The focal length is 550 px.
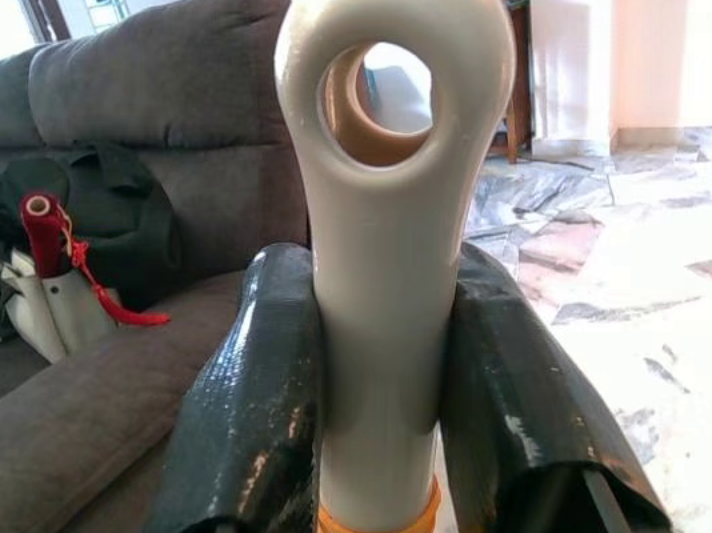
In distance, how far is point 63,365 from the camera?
0.645m

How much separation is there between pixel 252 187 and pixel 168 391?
1.033 feet

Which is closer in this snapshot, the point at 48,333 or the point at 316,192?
the point at 316,192

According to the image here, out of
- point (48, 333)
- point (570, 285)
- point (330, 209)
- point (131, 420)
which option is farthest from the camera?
point (570, 285)

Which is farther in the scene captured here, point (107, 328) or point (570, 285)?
point (570, 285)

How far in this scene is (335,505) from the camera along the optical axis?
0.092 m

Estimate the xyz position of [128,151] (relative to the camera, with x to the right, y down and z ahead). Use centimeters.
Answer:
(-37.1, -18.8, 86.2)

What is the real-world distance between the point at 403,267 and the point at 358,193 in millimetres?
11

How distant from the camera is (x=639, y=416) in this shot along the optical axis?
1.104 metres

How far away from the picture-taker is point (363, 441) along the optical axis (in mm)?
83

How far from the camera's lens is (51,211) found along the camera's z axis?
56.7 centimetres

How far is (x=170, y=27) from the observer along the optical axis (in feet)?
2.595

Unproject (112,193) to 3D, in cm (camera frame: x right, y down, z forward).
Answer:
(-35.7, -10.7, 77.6)

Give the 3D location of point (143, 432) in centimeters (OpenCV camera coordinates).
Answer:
(-23.0, 17.9, 58.3)

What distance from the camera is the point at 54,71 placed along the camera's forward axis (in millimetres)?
974

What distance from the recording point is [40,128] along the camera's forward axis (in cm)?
108.2

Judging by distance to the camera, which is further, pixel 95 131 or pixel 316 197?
pixel 95 131

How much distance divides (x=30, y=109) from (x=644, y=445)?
1.384m

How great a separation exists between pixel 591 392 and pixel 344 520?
0.049 meters

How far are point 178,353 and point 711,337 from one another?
3.899 feet

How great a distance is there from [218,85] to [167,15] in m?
0.156

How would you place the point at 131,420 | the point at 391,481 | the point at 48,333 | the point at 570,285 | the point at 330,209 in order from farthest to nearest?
the point at 570,285 > the point at 48,333 > the point at 131,420 > the point at 391,481 > the point at 330,209

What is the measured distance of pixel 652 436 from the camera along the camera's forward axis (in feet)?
3.463
